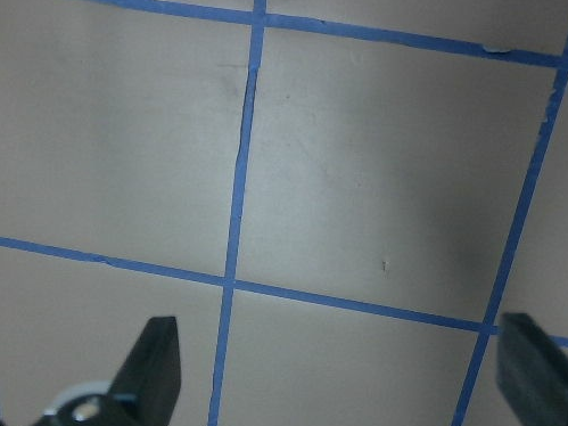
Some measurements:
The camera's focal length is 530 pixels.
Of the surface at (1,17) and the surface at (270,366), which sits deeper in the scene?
The surface at (270,366)
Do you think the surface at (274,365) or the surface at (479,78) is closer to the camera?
The surface at (479,78)
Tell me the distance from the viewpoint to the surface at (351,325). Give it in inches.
About 20 in
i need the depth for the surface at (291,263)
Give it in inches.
About 19 in
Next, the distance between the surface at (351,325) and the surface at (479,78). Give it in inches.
About 10 in
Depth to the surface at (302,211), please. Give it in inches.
About 18 in
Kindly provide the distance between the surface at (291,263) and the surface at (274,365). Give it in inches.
About 4 in
